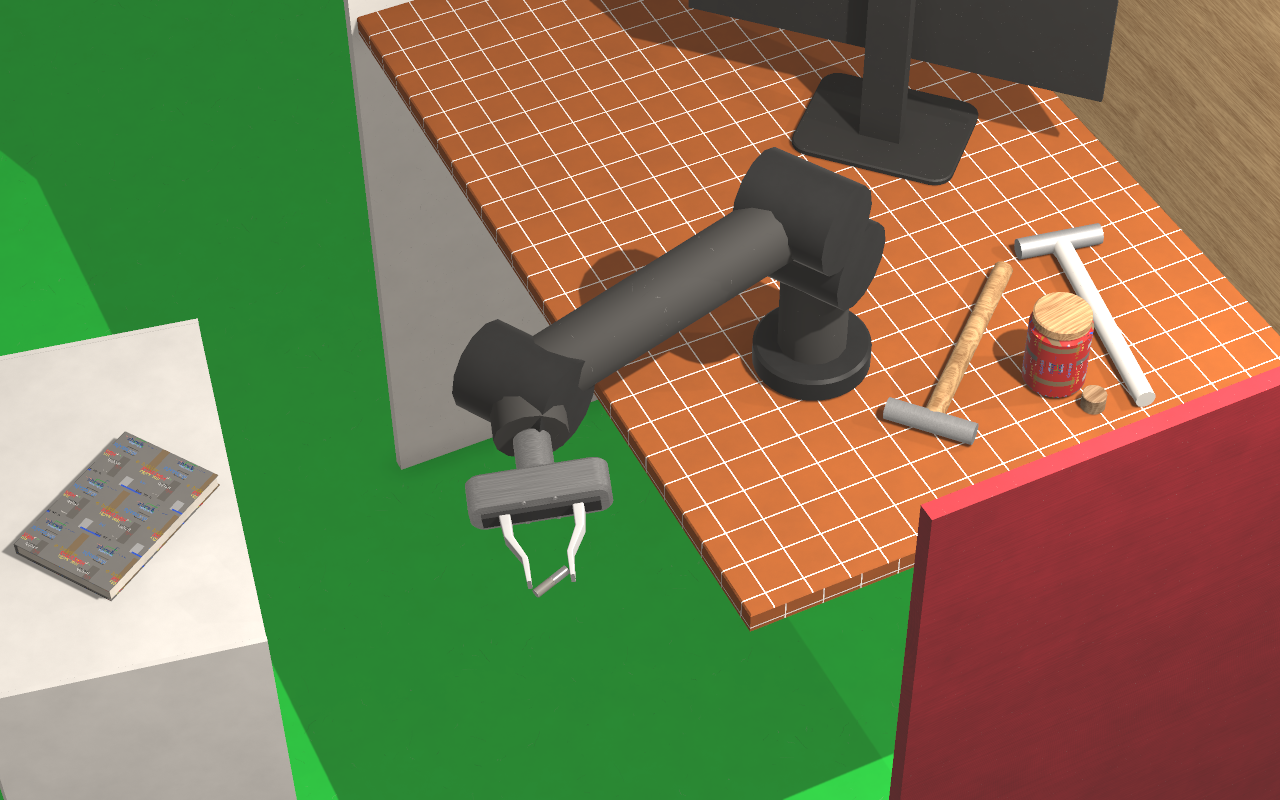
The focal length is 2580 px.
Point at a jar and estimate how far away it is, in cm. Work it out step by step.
Pixel: (1058, 344)
Edge pixels: (1050, 396), (1066, 292)
Size in the image = √((1066 − 1050)² + (396 − 292)²) = 105 px
True size ≈ 12.8 cm
Distance from the camera = focal length × true size ÷ size in the image = 2580 × 12.8 ÷ 105 = 314.5 cm
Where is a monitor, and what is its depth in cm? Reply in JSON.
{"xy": [938, 34], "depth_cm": 328.5}
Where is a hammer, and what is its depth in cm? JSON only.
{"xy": [1091, 295], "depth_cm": 318.1}
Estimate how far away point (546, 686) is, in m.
3.986
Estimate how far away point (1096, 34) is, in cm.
319.5
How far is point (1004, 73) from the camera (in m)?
3.290
